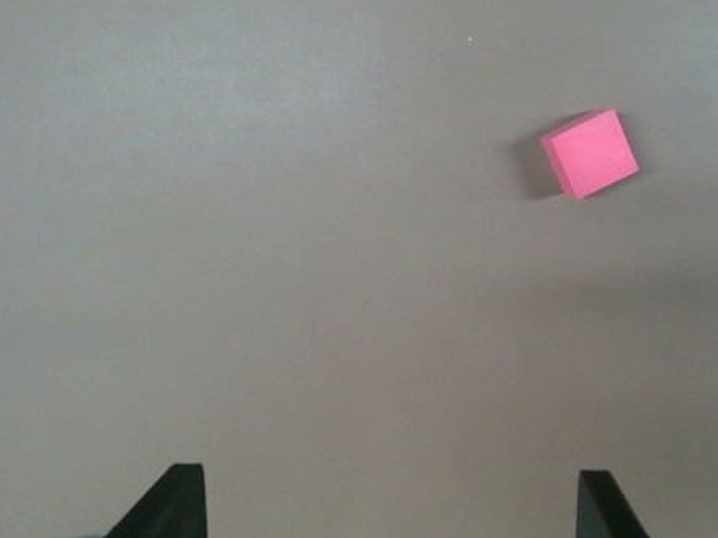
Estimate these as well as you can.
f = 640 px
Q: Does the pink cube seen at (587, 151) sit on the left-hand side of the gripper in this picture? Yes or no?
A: no
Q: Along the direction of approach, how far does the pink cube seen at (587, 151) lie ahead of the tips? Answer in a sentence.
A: Depth-wise, along the approach, the pink cube seen at (587, 151) lies in front of the fingers by 39.7 cm.
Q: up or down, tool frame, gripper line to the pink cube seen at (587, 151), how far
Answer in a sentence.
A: Viewed through the wrist-mounted camera, the pink cube seen at (587, 151) is displaced vertically from the gripper's boresight by 12.7 cm up.
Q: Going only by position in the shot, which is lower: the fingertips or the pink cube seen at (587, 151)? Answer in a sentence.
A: The fingertips are lower in the shot.
